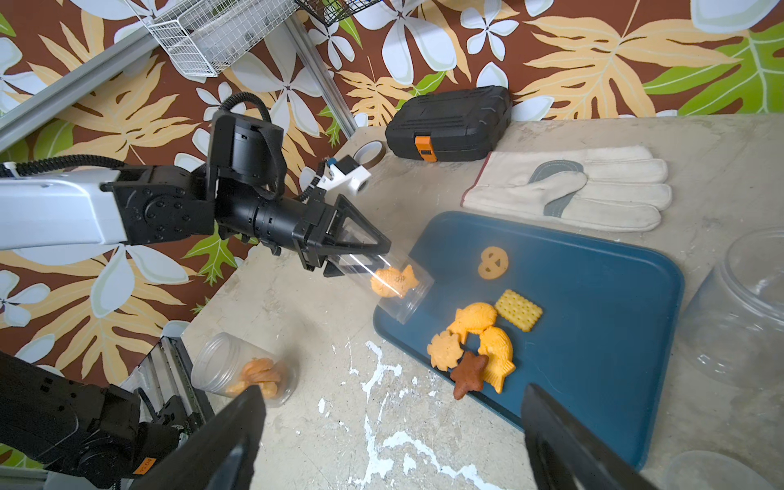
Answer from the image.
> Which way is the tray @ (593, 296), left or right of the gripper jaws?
right
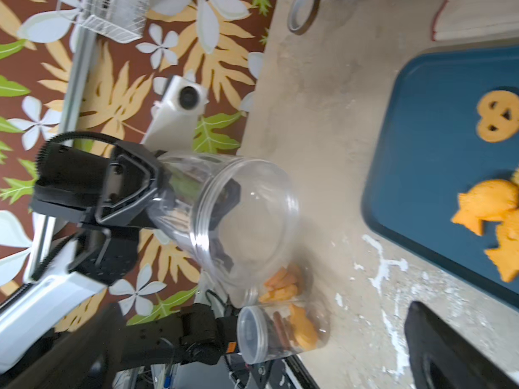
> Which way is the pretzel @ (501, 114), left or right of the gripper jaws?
right
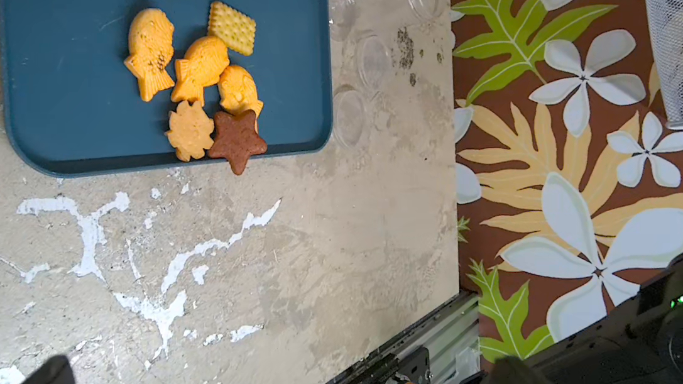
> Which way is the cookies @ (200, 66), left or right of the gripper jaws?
left
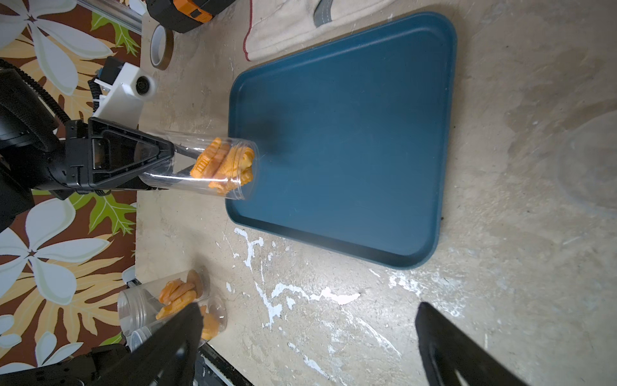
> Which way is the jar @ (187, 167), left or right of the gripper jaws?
left
